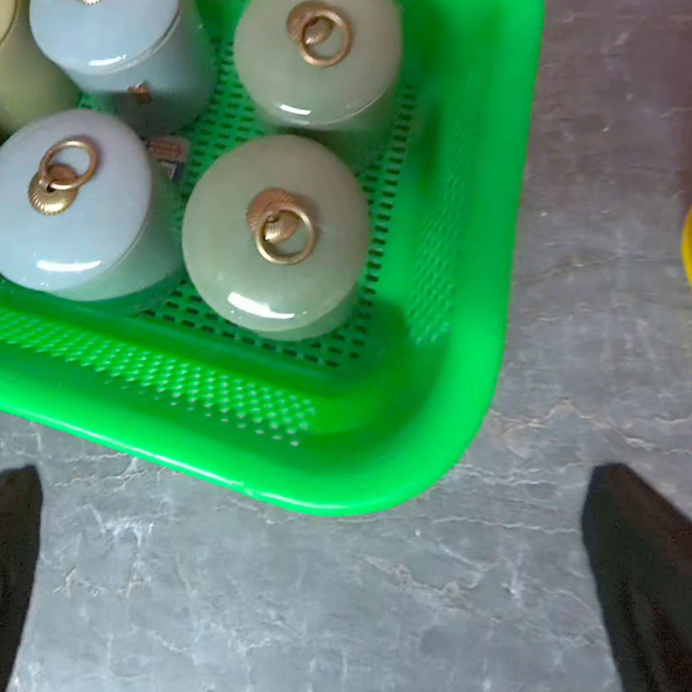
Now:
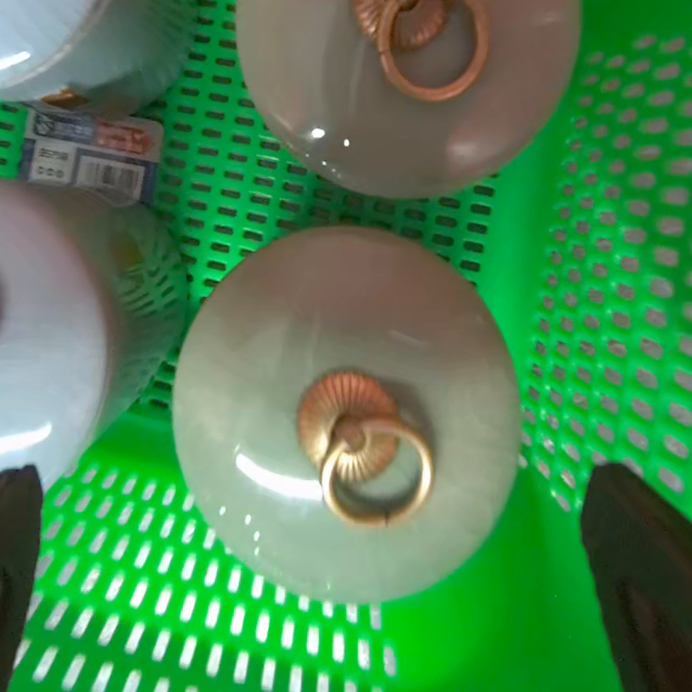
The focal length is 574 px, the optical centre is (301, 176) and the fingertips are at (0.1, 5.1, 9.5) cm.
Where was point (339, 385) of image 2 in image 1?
[270, 195]
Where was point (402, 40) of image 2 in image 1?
[307, 38]
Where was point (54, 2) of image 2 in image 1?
[145, 30]
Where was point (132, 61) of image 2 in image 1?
[180, 83]
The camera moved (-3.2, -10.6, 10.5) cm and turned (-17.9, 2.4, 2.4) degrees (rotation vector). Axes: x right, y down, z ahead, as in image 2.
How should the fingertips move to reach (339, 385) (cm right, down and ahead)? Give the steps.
Same point in image 1: (270, 195)
Lens distortion: small
Without the rotation = (270, 195) rotated by (17.9, -2.4, -2.4) degrees = (241, 13)
Disparity in y = 13 - 385 = -372 px
Pixels from centre = 13 - 176 = -163 px
Depth = (focal length * move down - pixels from centre * move ahead) / disparity = (574 * (-10.6) - (-163) * 10.5) / (-372) = (-6084.4 - (-1711.5)) / (-372) = -4372.9 / (-372) = 11.8 cm
Right of the camera ~ 0.8 cm
Down from the camera ~ 4.0 cm
Offset = (right, down, depth) - fingertips = (0.8, 4.0, 11.8) - (0.1, 5.1, 9.5) = (0.7, -1.1, 2.3) cm
Between the fingers? no
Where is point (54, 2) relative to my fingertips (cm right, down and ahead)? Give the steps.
Same point in image 1: (145, 30)
Lens distortion: small
Without the rotation = (145, 30) rotated by (17.9, -2.4, -2.4) degrees = (83, -180)
Disparity in y = -180 - 2 = -182 px
Pixels from centre = -180 - 176 = -356 px
Depth = (focal length * move down - pixels from centre * move ahead) / disparity = (574 * (-10.6) - (-356) * 10.5) / (-182) = (-6084.4 - (-3738)) / (-182) = -2346.4 / (-182) = 12.9 cm
Right of the camera ~ -5.5 cm
Down from the camera ~ -3.7 cm
Offset = (right, down, depth) - fingertips = (-5.5, -3.7, 12.9) - (0.1, 5.1, 9.5) = (-5.6, -8.8, 3.4) cm
Between the fingers? no
